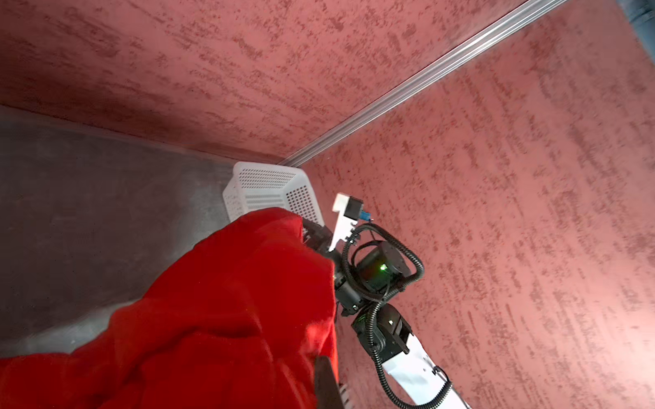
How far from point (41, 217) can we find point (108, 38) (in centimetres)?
28.0

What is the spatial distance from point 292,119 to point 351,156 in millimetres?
238

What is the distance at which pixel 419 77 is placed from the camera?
2.618ft

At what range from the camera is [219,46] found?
47.6cm

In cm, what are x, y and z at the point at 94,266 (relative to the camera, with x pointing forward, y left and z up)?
(44.5, 39.8, -10.0)

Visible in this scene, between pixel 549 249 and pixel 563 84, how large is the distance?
35.2 centimetres

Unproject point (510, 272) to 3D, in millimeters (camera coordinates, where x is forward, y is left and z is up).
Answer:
(702, -443, -156)

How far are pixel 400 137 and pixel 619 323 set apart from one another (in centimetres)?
61.8

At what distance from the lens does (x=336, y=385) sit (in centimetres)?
7.6

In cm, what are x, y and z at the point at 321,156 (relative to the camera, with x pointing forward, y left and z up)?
(97.1, 2.6, 15.5)

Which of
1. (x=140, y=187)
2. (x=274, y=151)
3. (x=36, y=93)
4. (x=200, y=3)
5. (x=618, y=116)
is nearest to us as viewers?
(x=200, y=3)

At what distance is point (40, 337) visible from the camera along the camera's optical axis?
1.184 ft

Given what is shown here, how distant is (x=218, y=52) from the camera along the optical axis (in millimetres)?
487

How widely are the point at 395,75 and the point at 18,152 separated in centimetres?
79.5

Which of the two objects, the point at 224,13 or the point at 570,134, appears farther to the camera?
the point at 570,134

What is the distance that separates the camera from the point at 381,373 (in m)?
0.433

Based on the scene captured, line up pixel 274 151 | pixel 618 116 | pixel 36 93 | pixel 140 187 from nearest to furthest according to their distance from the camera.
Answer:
pixel 36 93 < pixel 140 187 < pixel 618 116 < pixel 274 151

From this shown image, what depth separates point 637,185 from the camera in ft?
2.001

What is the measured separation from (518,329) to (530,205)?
28.0 centimetres

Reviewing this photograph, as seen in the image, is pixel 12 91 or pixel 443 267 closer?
pixel 12 91

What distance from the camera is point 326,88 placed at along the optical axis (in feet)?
2.288

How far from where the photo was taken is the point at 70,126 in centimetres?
49.2

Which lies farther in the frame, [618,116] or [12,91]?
[618,116]
